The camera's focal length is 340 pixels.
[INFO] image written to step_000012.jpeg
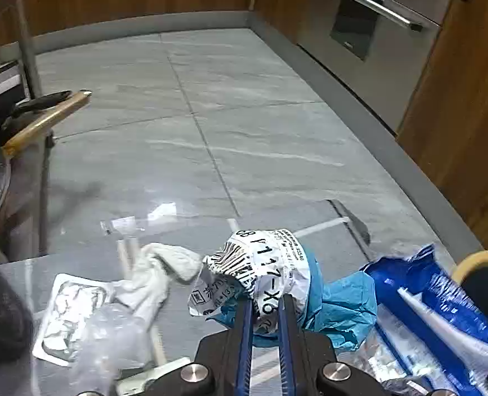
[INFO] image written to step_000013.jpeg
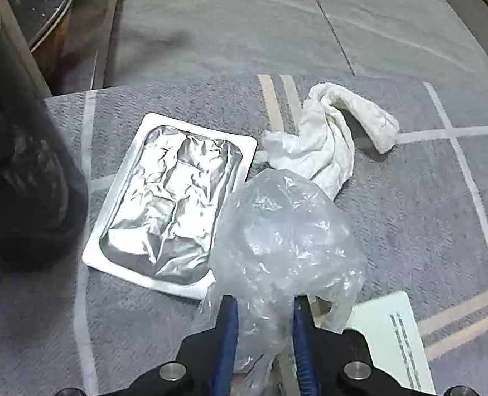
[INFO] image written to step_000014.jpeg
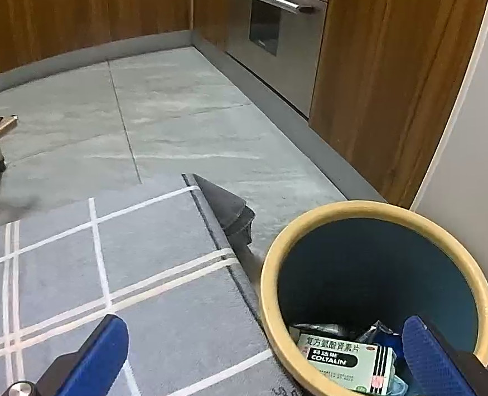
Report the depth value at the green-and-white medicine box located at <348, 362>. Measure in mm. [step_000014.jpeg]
approximately 380 millimetres

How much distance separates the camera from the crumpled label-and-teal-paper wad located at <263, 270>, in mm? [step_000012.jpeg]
approximately 121 millimetres

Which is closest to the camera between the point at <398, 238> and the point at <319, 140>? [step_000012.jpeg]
the point at <398, 238>

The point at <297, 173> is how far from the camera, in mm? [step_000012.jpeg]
approximately 836 millimetres

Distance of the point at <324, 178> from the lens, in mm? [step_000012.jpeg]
approximately 835 millimetres

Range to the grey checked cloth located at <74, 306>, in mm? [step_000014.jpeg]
approximately 320 millimetres

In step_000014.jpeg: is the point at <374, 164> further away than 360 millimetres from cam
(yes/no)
yes

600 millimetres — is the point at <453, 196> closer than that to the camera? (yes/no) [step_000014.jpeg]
yes

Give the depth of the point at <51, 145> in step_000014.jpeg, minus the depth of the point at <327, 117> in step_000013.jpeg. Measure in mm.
771 millimetres

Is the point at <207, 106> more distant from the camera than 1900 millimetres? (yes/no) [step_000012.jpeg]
no

